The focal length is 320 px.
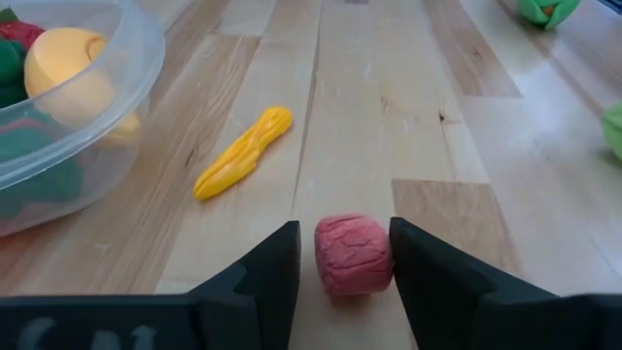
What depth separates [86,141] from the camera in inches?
4.11

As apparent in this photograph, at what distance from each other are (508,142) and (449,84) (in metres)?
0.060

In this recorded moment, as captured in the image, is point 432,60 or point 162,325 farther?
point 432,60

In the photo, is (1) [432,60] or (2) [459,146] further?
(1) [432,60]

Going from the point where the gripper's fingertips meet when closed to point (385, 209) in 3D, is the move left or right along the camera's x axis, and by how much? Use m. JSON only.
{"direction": "right", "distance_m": 0.021}

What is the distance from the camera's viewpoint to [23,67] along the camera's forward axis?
0.151 meters

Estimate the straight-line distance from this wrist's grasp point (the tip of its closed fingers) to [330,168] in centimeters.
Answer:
5.0

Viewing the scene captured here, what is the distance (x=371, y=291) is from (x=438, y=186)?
70 millimetres

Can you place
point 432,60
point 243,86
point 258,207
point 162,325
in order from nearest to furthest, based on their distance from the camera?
point 162,325
point 258,207
point 243,86
point 432,60

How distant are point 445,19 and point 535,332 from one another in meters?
0.302

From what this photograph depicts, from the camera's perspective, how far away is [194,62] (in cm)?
22.3

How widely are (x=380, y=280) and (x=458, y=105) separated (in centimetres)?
13.8

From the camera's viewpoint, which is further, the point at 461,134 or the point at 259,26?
the point at 259,26

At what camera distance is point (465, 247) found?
126 mm

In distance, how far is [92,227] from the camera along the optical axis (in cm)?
12.9

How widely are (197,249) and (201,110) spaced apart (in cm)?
9.3

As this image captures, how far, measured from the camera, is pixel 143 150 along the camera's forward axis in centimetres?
16.1

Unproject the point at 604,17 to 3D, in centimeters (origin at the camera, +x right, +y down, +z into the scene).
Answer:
(27.0, -15.0, 29.0)

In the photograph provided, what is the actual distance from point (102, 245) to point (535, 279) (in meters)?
0.168

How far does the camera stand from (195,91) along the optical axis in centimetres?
19.7

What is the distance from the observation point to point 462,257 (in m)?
0.075

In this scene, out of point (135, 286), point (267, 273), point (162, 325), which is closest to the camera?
point (162, 325)

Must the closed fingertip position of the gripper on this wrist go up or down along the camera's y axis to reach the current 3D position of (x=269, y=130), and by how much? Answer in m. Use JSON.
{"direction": "up", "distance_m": 0.043}

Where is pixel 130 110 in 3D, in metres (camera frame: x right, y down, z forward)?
(-0.069, -0.026, 0.118)

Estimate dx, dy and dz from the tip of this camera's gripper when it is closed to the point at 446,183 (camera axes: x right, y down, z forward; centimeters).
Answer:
(5.3, -1.7, 3.9)

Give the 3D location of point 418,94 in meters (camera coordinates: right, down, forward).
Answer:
(0.066, -0.053, 0.199)

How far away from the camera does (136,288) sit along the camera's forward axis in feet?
0.370
